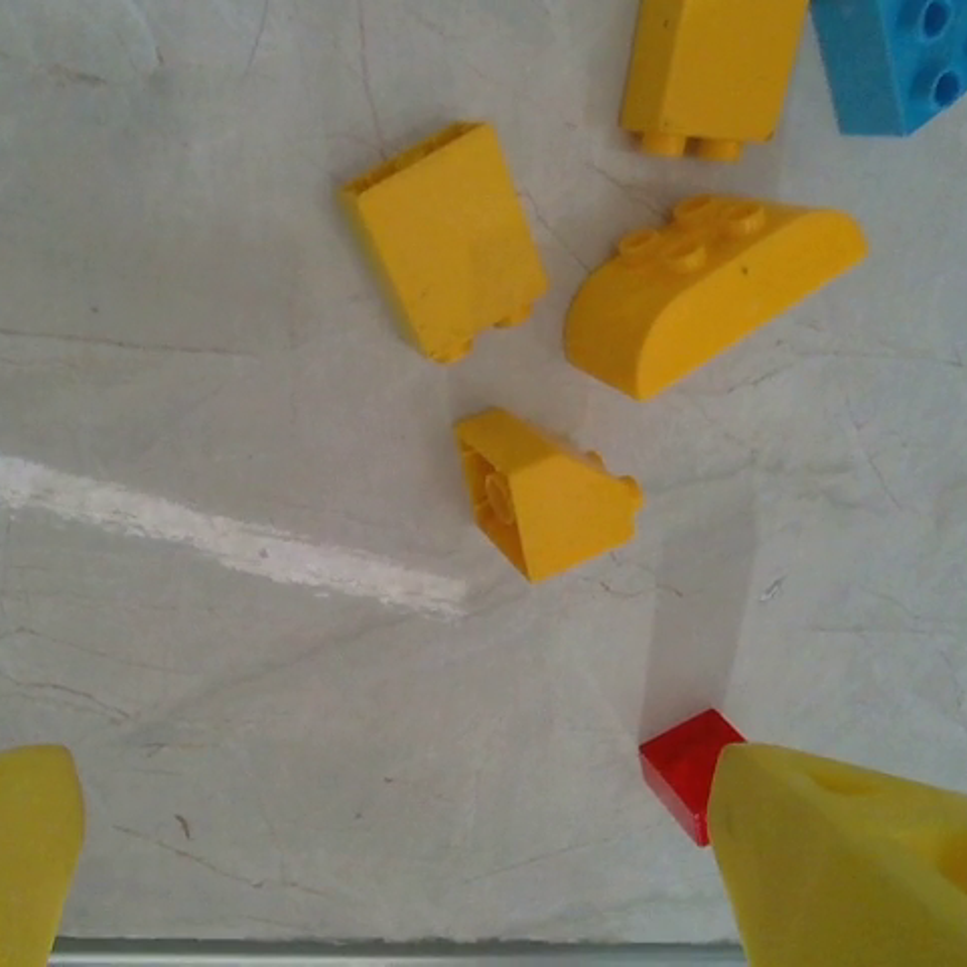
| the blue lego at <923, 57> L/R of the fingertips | right |
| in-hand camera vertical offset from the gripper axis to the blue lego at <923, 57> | up: 3.2 inches |
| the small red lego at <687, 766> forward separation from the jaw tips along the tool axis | 5.0 inches |
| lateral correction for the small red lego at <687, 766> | right: 3.9 inches |
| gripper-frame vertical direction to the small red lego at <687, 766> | down |
